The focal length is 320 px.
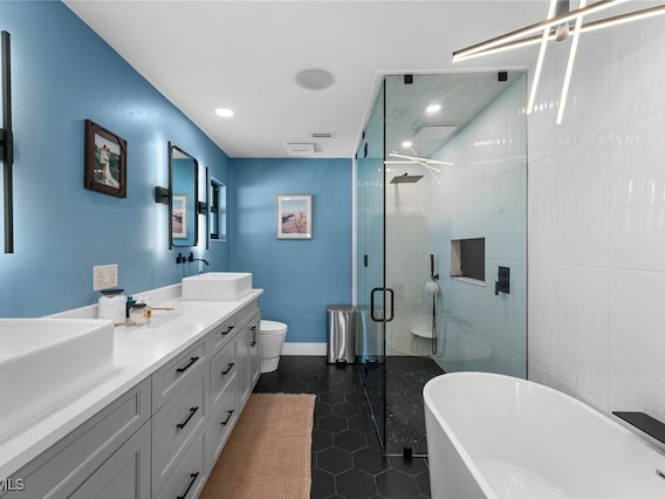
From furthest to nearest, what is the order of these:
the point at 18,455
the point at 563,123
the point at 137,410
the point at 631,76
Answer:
the point at 563,123 → the point at 631,76 → the point at 137,410 → the point at 18,455

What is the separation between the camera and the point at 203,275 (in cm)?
280

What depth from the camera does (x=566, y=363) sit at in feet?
5.60

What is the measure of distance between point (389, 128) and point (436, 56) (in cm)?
45

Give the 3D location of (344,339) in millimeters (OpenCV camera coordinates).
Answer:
(124, 984, 3512)

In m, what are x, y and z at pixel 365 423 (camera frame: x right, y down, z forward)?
(0.24, 1.29, 2.37)

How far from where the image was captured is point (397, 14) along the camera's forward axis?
1527 millimetres

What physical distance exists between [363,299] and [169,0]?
259 cm

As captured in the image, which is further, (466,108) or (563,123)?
(466,108)

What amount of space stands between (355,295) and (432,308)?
5.50 ft

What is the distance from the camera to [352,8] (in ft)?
4.86

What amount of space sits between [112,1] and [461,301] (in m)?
2.51

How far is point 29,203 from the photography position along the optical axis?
4.05ft

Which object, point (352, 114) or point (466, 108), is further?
point (352, 114)

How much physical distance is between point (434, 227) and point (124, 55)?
2.15 metres

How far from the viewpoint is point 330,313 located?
3.54 metres

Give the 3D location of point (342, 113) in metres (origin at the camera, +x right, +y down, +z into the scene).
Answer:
(0.07, -1.11, 2.60)

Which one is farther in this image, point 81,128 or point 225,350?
point 225,350

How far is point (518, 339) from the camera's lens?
6.75 feet

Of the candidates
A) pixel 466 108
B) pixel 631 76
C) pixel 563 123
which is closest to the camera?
pixel 631 76

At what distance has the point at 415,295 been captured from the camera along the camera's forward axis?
2.18 metres

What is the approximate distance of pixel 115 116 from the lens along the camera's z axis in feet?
5.70

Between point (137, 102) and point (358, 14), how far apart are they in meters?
1.43
